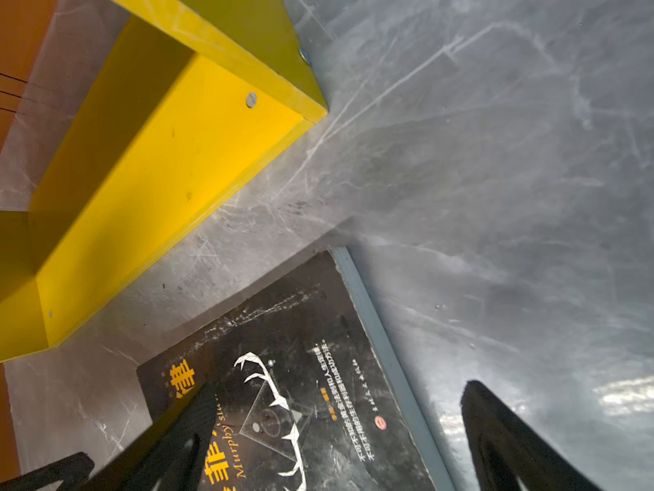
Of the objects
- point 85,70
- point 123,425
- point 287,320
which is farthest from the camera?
point 85,70

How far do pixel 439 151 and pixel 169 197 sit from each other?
0.214 m

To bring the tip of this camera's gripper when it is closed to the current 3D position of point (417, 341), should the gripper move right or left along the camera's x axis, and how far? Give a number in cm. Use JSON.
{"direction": "right", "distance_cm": 4.6}

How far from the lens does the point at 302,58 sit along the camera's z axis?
6.51 inches

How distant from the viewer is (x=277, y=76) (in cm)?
12.8

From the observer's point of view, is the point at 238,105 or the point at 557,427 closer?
the point at 557,427

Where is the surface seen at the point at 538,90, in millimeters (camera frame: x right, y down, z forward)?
(91, -62, 113)

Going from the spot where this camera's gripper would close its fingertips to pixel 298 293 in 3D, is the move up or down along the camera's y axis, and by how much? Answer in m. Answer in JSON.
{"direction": "up", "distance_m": 0.021}

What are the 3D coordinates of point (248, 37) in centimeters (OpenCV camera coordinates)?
(-3.3, -8.3, 11.7)

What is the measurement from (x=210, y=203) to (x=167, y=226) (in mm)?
56

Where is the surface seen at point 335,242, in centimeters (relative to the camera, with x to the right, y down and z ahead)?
(0.5, -0.2, 16.9)

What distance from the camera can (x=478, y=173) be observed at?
0.415 ft

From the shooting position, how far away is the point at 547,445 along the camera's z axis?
6.4 cm

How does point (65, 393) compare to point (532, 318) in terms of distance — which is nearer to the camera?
point (532, 318)

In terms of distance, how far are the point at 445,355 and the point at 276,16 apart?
19.9 centimetres

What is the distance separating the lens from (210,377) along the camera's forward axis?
209 millimetres

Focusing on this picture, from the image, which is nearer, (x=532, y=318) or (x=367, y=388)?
(x=532, y=318)

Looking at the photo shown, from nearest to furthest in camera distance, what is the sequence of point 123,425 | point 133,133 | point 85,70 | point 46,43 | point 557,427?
point 557,427
point 133,133
point 123,425
point 85,70
point 46,43

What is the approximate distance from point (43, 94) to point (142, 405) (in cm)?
44.7

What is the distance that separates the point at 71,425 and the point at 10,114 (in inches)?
19.62

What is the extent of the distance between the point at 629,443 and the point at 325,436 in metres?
0.134

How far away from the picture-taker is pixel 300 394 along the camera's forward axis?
0.169m

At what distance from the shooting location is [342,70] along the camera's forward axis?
0.161 meters

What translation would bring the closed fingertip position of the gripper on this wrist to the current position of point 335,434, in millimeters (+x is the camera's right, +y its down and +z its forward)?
(3, 51, 62)

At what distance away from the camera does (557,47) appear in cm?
10.9

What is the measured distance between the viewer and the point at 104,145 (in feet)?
0.959

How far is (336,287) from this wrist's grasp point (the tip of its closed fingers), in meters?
0.060
